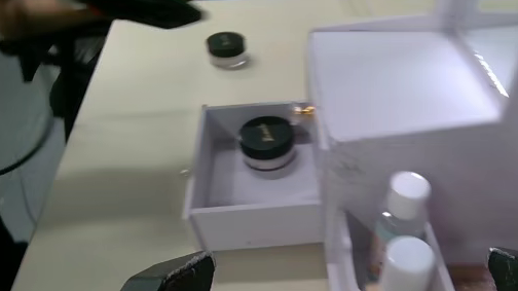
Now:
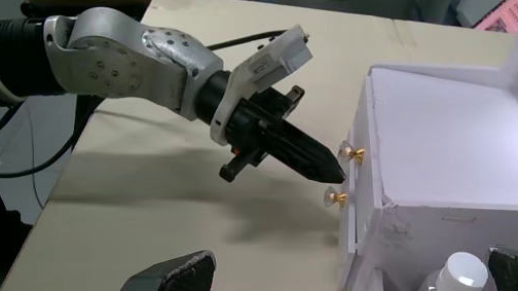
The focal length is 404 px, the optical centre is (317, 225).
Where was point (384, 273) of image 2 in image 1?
[348, 212]
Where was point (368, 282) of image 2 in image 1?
[334, 223]
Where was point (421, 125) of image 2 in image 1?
[360, 74]
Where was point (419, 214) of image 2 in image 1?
[362, 147]
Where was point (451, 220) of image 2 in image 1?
[392, 147]
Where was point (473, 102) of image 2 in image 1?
[408, 47]
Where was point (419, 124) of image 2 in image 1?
[358, 74]
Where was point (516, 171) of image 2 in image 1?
[449, 97]
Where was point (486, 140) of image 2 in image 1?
[421, 76]
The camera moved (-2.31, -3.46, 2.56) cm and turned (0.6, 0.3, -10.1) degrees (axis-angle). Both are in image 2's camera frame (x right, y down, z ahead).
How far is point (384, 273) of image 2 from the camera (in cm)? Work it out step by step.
Match in image 1: (348, 212)
Lens distortion: small
Corrected for the turn = (348, 212) rotated by (-0.6, -0.3, 10.1) degrees = (347, 222)
Parallax in y = 222 - 273 = -51 px
Pixels from centre = 222 - 225 = -3 px
Depth = (focal length * move down - pixels from centre * move ahead) / parallax = (404 * (-3.46) - (-3) * 2.56) / (-51) = (-1397.84 - (-7.68)) / (-51) = -1390.16 / (-51) = 27.3 cm
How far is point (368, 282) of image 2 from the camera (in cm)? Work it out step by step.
Match in image 1: (334, 223)
Lens distortion: small
Corrected for the turn = (334, 223) rotated by (-0.6, -0.3, 10.1) degrees = (332, 230)
Parallax in y = 230 - 282 = -52 px
Pixels from centre = 230 - 225 = 5 px
Depth = (focal length * move down - pixels from centre * move ahead) / parallax = (404 * (-3.46) - 5 * 2.56) / (-52) = (-1397.84 - 12.8) / (-52) = -1410.64 / (-52) = 27.1 cm
